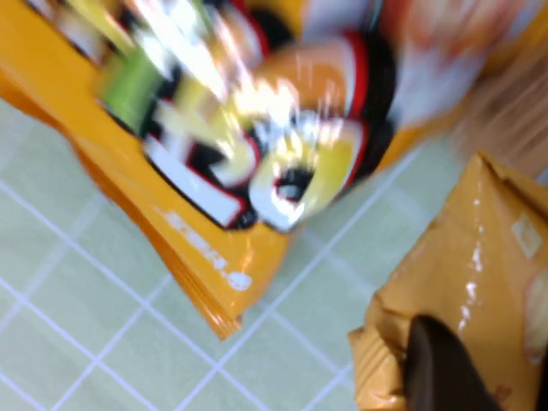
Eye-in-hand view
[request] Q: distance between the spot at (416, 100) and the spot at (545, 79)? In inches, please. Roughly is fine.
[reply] 3
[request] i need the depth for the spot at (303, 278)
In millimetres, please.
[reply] 248
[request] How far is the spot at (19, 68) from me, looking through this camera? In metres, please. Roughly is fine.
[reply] 0.17
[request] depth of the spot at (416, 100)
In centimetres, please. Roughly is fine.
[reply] 16
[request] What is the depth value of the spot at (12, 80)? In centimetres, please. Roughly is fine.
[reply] 18
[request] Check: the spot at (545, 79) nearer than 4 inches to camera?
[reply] No.
